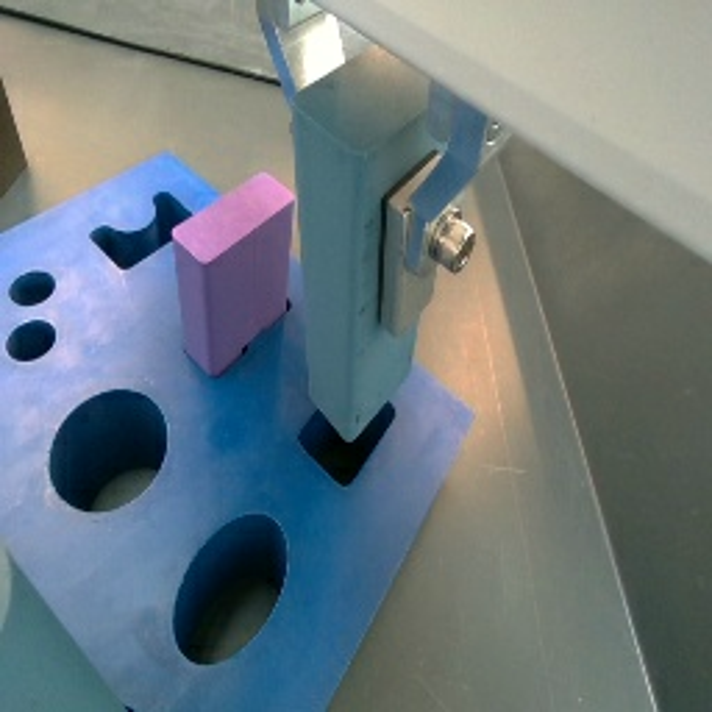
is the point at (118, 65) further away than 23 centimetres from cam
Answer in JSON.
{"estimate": true}
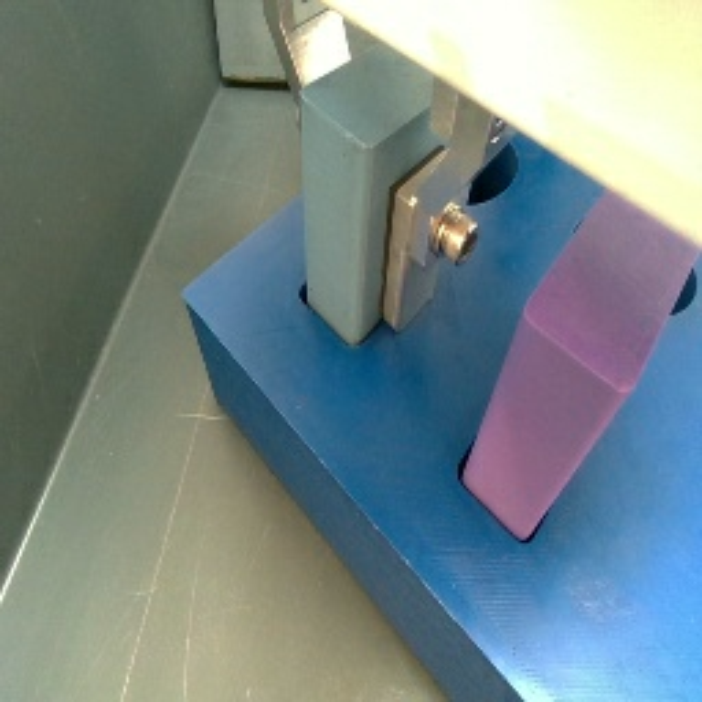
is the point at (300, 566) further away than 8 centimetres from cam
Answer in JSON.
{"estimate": true}
